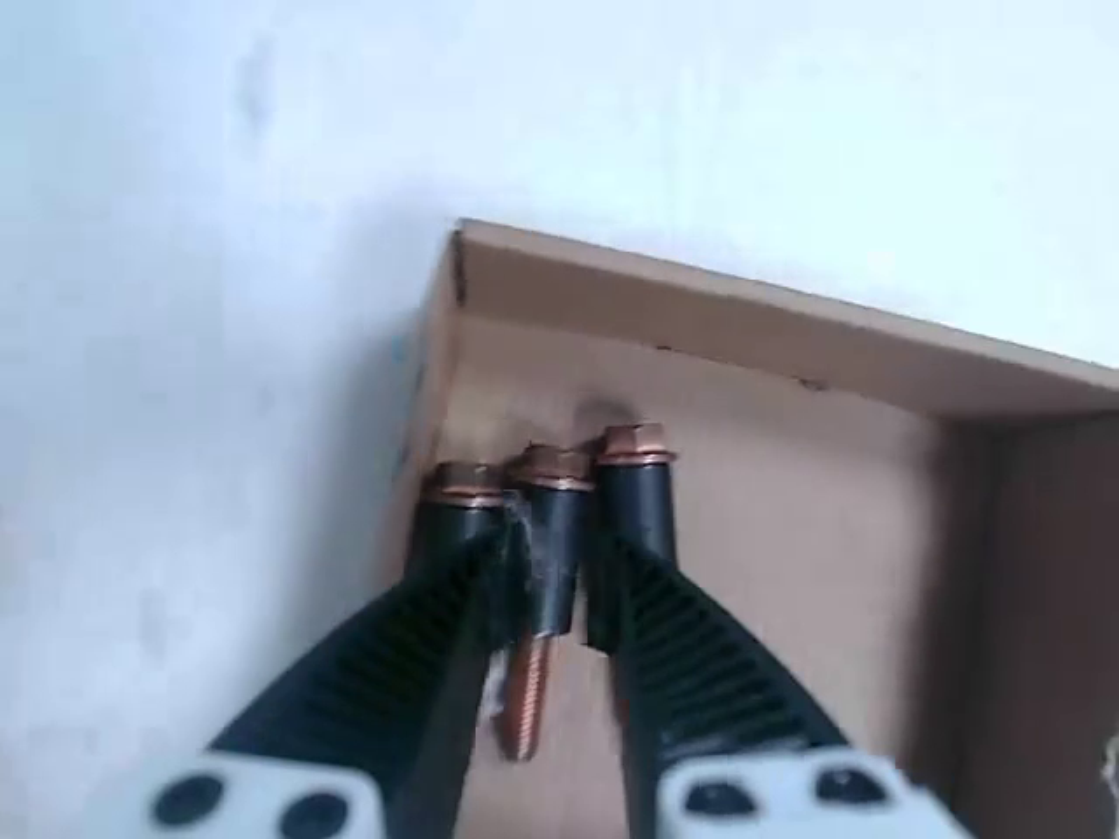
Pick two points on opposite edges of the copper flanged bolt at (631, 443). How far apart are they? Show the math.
True span ≈ 1.4 cm
Endpoints: (602, 443), (665, 443)
Span in pixels = 665 − 602 = 63 px
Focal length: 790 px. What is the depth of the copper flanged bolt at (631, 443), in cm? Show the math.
Distance from the camera = focal length × true span / span in pixels = 790 × 1.4 / 63 = 17.6 cm
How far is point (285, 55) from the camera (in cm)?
19.3
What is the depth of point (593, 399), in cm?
19.2
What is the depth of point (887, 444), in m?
0.202
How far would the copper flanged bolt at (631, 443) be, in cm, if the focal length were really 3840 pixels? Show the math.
Distance from the camera = focal length × true span / span in pixels = 3840 × 1.4 / 63 = 85.3 cm
